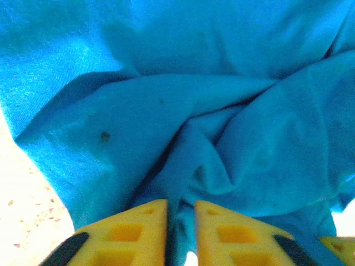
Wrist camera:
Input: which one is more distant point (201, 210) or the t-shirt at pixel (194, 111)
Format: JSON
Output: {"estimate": "t-shirt at pixel (194, 111)"}
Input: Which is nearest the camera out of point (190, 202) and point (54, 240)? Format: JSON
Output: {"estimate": "point (190, 202)"}
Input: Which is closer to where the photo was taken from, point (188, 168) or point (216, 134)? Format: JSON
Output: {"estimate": "point (188, 168)"}
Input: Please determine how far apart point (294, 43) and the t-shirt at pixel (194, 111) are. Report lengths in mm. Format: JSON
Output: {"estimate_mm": 101}
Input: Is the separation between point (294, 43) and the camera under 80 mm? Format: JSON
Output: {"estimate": false}
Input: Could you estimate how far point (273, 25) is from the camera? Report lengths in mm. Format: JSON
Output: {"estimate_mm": 155}
